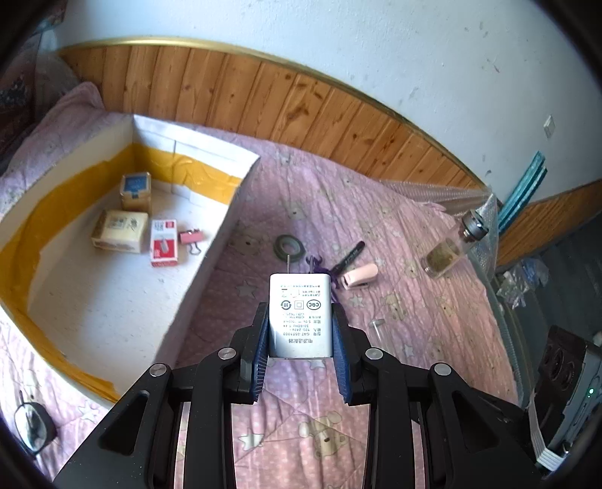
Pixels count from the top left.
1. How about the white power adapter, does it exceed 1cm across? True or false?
True
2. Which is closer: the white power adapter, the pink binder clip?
The white power adapter
